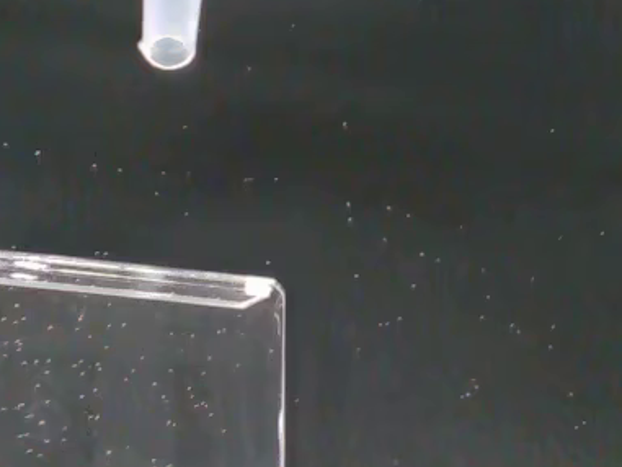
Operator: Which has the larger distance to the camera, the surface at (492, 262) or the base plate at (82, 441)?
Robot: surface at (492, 262)
Operator: Which has the larger distance to the camera, the surface at (343, 123) or the surface at (119, 351)?
Robot: surface at (343, 123)
Operator: Which has the larger distance to the camera, the surface at (619, 209) or the surface at (209, 265)?
Robot: surface at (619, 209)
Operator: the depth at the surface at (23, 299) (centimetres)? Number only.
Robot: 28
Operator: Along the viewing direction, how far away is the surface at (422, 312) (centimetres)? Number only.
Robot: 31
Operator: How distant is the surface at (119, 351) from the surface at (619, 209) (centimetres)? Number only.
Robot: 19
